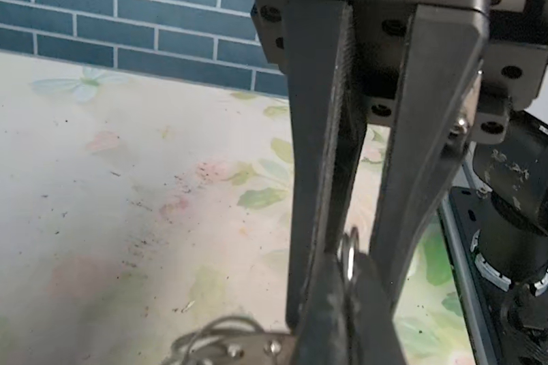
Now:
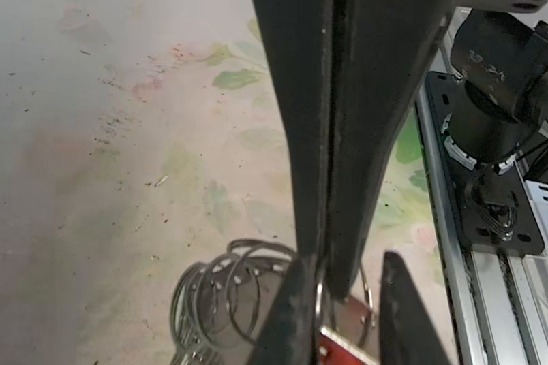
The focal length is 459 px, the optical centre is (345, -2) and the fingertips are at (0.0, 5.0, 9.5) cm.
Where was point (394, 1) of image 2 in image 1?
[435, 54]
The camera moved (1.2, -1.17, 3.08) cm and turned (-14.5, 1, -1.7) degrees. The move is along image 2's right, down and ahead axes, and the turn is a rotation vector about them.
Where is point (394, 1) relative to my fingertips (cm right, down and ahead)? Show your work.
In image 1: (435, 54)
Lens distortion: small, but non-square pixels can throw off triangulation
Depth ≈ 8.8 cm
Right of the camera = (x - centre x) × depth / focal length = (394 - 345) × 8.8 / 459 = 0.9 cm
Down from the camera = (y - centre y) × depth / focal length = (1 - (-2)) × 8.8 / 459 = 0.1 cm
From the fingertips = (right, down, depth) - fingertips = (0.9, 0.1, 8.8) - (0.0, 5.0, 9.5) = (0.9, -4.9, -0.7) cm
Is that point where the fingertips would close? no
